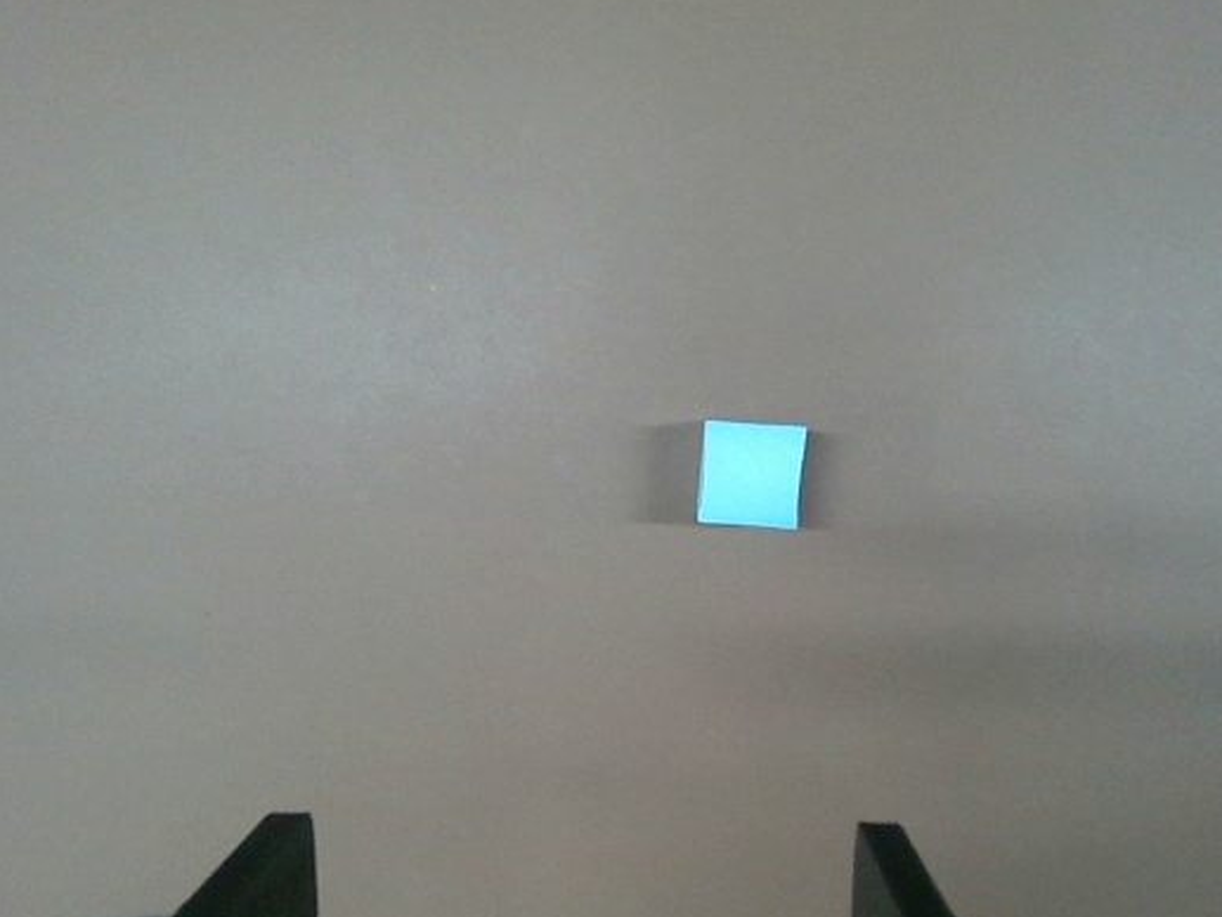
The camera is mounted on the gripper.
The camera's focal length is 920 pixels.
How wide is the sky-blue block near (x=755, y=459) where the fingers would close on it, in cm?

about 5.8 cm

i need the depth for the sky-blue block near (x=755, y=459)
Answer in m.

about 0.545 m

